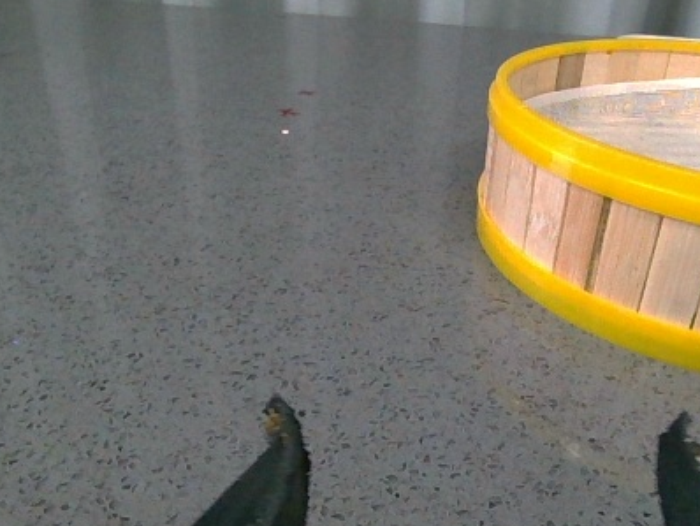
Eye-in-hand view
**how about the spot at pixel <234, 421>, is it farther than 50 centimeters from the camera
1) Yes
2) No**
2)

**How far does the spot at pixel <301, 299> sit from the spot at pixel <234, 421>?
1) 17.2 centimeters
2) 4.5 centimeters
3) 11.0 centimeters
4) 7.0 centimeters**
4)

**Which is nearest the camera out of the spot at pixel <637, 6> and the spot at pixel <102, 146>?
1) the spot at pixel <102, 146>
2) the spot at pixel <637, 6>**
1)

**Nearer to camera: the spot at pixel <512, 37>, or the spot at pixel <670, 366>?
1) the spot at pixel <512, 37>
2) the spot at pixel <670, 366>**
2)

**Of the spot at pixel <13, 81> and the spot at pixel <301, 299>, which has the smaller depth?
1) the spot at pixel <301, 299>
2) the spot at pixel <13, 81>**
1)

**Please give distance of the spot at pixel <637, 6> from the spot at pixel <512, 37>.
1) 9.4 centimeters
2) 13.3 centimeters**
2)

